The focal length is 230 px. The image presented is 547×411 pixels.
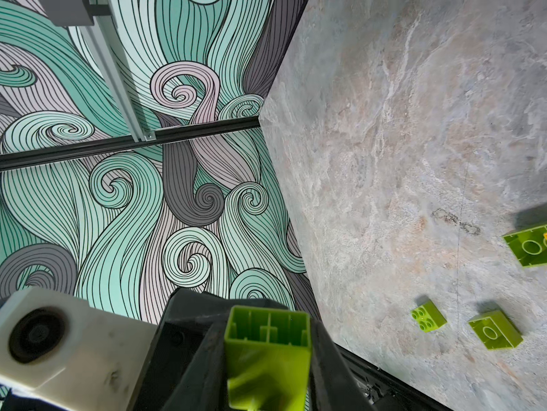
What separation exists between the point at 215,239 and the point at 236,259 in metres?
0.090

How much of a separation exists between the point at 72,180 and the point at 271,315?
0.815 metres

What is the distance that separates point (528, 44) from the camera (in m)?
0.208

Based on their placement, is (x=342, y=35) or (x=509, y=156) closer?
(x=509, y=156)

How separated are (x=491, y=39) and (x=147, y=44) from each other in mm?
550

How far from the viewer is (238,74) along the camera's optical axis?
0.614m

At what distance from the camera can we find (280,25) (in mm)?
512

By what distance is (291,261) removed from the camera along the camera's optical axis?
0.784 meters

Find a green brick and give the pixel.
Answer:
(268,351)

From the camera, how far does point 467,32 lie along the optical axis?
0.240m

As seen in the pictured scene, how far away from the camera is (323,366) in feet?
0.234

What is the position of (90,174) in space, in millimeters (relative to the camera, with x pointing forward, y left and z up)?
(659, 546, 86)

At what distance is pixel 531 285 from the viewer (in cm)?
25.0

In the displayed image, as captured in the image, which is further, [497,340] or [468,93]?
[497,340]

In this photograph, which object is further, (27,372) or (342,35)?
(342,35)

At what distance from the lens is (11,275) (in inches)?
22.09

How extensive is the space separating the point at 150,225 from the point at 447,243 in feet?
2.305

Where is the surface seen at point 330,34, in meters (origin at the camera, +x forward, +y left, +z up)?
(0.389, -0.094, 0.267)
